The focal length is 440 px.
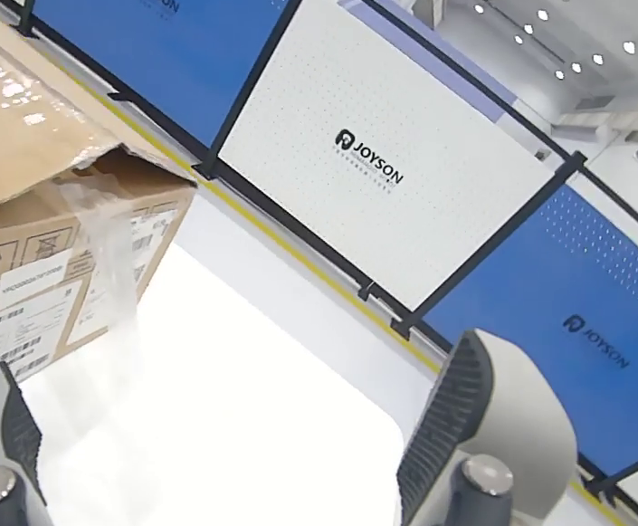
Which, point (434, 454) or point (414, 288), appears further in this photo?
point (414, 288)

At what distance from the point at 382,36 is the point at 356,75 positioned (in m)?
0.217

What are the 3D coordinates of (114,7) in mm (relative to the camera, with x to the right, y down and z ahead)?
(-1106, -1379, 2344)

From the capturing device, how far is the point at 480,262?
7.944 ft

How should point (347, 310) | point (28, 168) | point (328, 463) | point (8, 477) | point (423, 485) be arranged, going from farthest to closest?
point (347, 310) → point (328, 463) → point (28, 168) → point (423, 485) → point (8, 477)

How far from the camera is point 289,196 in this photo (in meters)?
2.520

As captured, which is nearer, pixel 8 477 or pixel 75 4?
pixel 8 477

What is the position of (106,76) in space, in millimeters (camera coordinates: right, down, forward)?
(-1234, -1071, 2483)

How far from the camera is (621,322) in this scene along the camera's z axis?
2292mm

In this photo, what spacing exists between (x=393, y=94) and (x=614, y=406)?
1.959m

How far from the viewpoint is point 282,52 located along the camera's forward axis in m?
2.310

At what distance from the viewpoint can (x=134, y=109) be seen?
2514mm

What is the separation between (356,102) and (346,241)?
722mm

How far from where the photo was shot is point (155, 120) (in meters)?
2.512

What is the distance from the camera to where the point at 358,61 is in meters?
2.273

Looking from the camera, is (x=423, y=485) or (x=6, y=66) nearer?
(x=423, y=485)

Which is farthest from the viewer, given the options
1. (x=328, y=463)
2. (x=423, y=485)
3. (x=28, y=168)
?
(x=328, y=463)

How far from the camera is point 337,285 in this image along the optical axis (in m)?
2.416

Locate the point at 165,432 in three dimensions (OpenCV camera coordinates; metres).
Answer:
(-0.129, 0.144, 0.340)

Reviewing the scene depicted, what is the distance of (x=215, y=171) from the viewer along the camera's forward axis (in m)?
2.542

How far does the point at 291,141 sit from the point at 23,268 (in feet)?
7.518

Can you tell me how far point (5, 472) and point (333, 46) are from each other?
2.451 m

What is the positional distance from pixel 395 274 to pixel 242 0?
162.4cm
